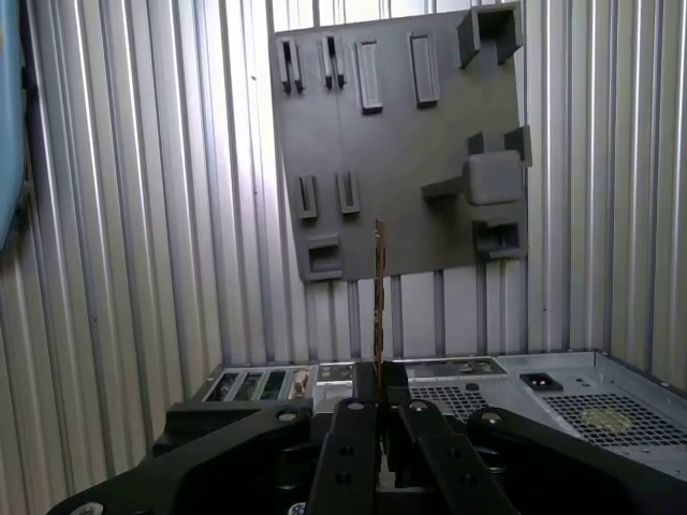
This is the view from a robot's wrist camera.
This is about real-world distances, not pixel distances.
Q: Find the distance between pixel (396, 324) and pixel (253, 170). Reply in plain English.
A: Approximately 0.19 metres.
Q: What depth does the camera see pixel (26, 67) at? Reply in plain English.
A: Around 0.35 metres.
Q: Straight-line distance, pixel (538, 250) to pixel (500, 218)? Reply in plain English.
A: approx 0.06 metres
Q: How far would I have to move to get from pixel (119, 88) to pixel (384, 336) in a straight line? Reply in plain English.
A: Around 0.32 metres.
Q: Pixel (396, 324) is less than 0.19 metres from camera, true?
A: No
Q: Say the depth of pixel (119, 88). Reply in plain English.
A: Close to 0.36 metres.
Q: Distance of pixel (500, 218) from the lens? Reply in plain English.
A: Somewhere near 0.36 metres.
